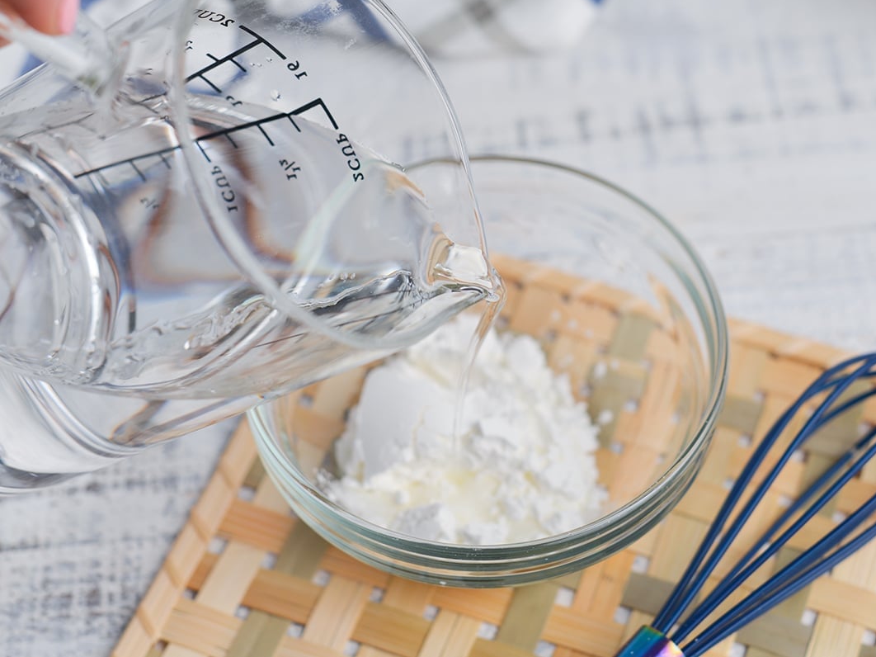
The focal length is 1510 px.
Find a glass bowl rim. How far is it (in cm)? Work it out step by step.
Pixel: (600, 522)
Edge pixels: (355, 531), (718, 297)
Span in pixels = √((718 − 355)² + (531 − 297)²) = 432 px
Physical span ≈ 12.2 cm
Distance = focal length × physical span ÷ span in pixels = 1510 × 12.2 ÷ 432 = 42.6 cm
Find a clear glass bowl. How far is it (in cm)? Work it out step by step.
Pixel: (574, 271)
Edge pixels: (356, 556), (685, 243)
Span in pixels = √((685 − 356)² + (556 − 243)²) = 454 px
Physical span ≈ 14.6 cm
Distance = focal length × physical span ÷ span in pixels = 1510 × 14.6 ÷ 454 = 48.6 cm
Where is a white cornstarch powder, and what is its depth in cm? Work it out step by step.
Pixel: (481, 461)
Edge pixels: (338, 439), (594, 451)
Span in pixels = √((594 − 338)² + (451 − 439)²) = 256 px
Physical span ≈ 7.8 cm
Distance = focal length × physical span ÷ span in pixels = 1510 × 7.8 ÷ 256 = 46.0 cm
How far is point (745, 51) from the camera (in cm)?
59.7
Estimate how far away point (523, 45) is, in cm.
60.0
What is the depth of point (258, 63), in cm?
38.9
